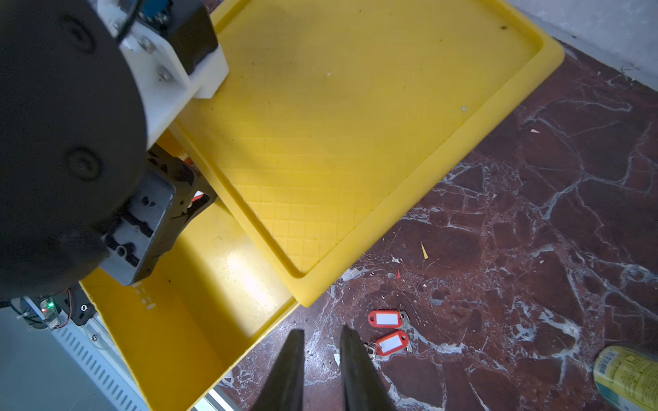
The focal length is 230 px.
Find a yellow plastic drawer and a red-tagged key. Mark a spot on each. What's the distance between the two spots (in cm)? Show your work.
Yellow plastic drawer: at (364, 91), depth ≈ 14.6 cm
Red-tagged key: at (391, 343), depth ≈ 33.2 cm
Offset across the image ≈ 26.1 cm
Depth offset = 33.2 - 14.6 = 18.6 cm
Straight-line distance = sqrt(offset across the image^2 + depth offset^2) = sqrt(26.1^2 + 18.6^2) = 32.0 cm
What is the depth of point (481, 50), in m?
0.14
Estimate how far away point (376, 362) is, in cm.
33.5
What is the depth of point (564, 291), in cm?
31.4
